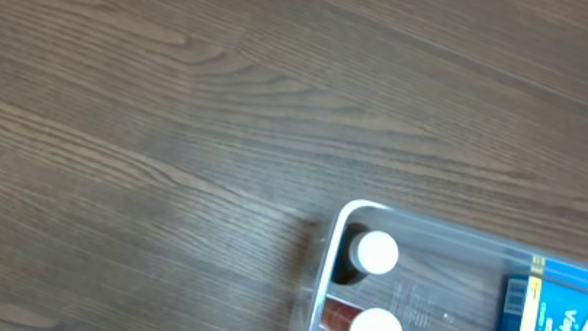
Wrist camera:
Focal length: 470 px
Checking: how far is the point at (131, 45) from my camera right now? Tell me briefly.
Approximately 43.2 cm.
Which has the larger distance to the camera, the point at (434, 137) or the point at (106, 102)? Tell me briefly.
Probably the point at (434, 137).
What's the distance from my viewpoint to the point at (291, 44)? Tell me briefly.
I'd estimate 47.0 cm.
